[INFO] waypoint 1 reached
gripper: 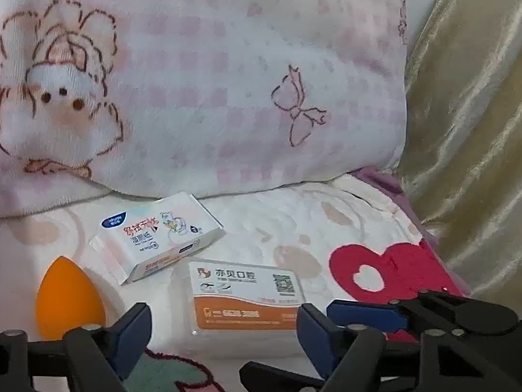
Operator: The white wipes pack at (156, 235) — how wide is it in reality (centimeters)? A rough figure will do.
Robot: 5
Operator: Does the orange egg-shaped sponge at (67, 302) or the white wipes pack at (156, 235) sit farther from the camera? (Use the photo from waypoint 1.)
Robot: white wipes pack
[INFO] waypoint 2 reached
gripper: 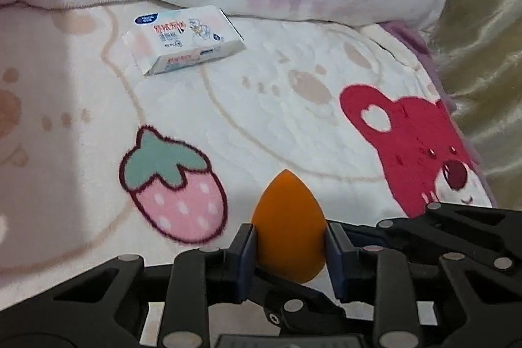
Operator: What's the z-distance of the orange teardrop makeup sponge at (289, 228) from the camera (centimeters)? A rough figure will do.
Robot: 16
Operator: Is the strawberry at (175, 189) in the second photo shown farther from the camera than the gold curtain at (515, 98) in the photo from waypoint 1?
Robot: no
